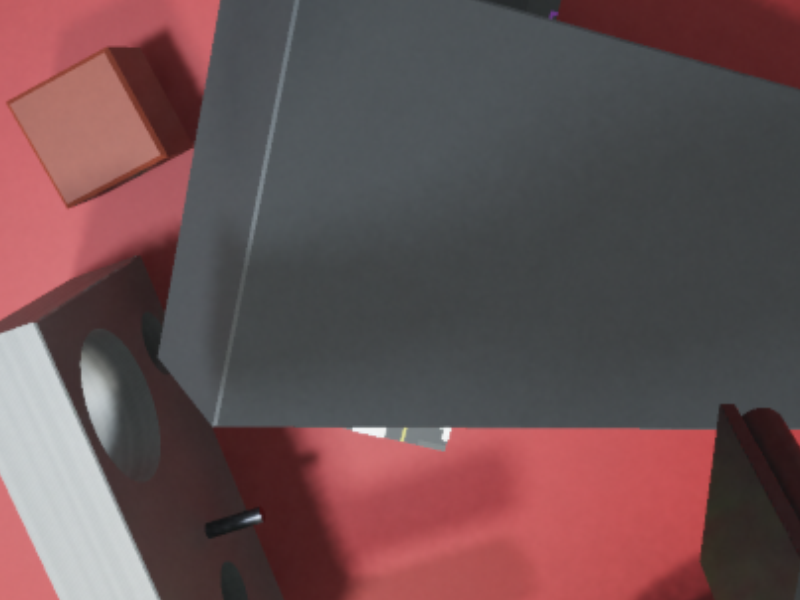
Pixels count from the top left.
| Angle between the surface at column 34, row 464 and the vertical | 90° |
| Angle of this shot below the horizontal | 77° |
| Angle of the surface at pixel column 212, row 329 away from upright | 32° |
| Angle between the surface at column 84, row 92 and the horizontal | 0° |
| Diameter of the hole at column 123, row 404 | 39mm |
